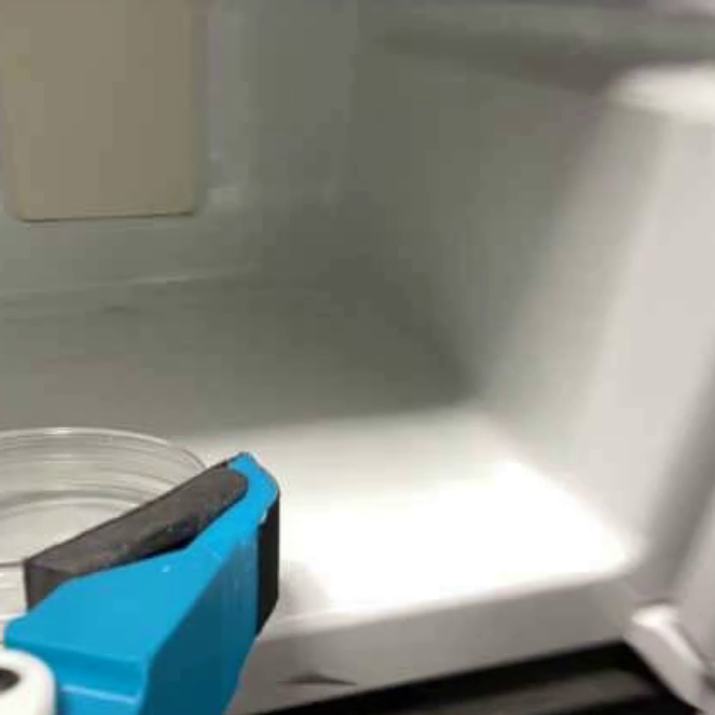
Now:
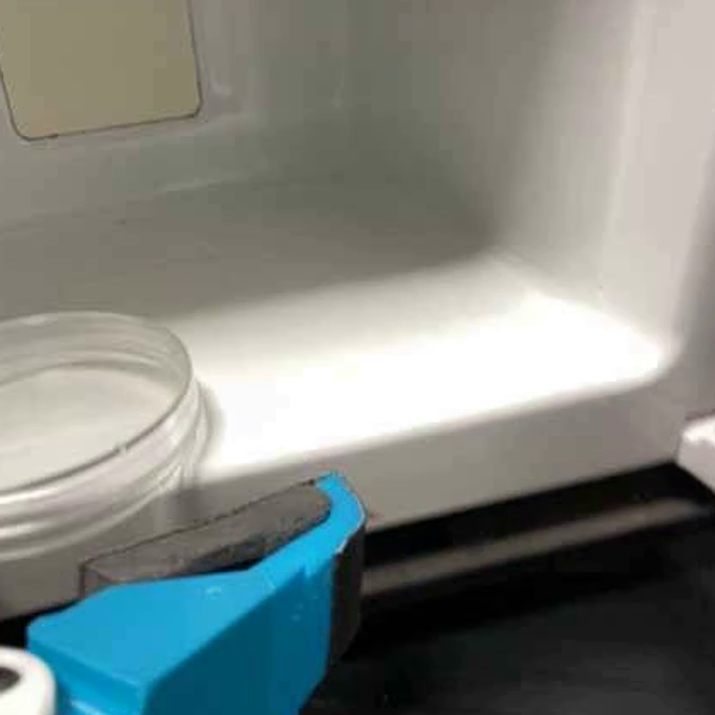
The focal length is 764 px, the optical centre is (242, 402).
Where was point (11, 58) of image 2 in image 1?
[15, 143]
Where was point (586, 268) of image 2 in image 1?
[560, 446]
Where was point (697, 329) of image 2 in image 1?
[662, 533]
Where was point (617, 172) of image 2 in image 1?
[599, 372]
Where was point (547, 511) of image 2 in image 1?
[508, 679]
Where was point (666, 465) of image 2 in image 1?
[617, 645]
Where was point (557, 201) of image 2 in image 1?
[537, 377]
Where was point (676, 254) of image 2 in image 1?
[650, 464]
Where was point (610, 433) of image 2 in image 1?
[573, 614]
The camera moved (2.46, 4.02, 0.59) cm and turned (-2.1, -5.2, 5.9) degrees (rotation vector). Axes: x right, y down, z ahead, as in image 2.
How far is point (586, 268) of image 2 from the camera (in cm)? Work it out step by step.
Same point in image 1: (560, 446)
Lens distortion: small
Without the rotation = (560, 446) rotated by (2.1, 5.2, -5.9) degrees = (646, 381)
Shift in y = 381 − 268 = 113 px
Pixels from centre = 381 − 402 = -21 px
Depth = (focal length × move down − pixels from centre × move ahead) ÷ shift = (764 × 4.02 − (-21) × 0.59) ÷ 113 = (3071.28 − (-12.39)) ÷ 113 = 3083.67 ÷ 113 = 27.3 cm
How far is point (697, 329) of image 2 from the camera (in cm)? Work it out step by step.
Same point in image 1: (662, 533)
Lens distortion: small
Without the rotation = (662, 533) rotated by (2.1, 5.2, -5.9) degrees = (766, 461)
Shift in y = 461 − 329 = 132 px
Pixels from centre = 461 − 402 = 59 px
Depth = (focal length × move down − pixels from centre × move ahead) ÷ shift = (764 × 4.02 − 59 × 0.59) ÷ 132 = (3071.28 − 34.81) ÷ 132 = 3036.47 ÷ 132 = 23.0 cm
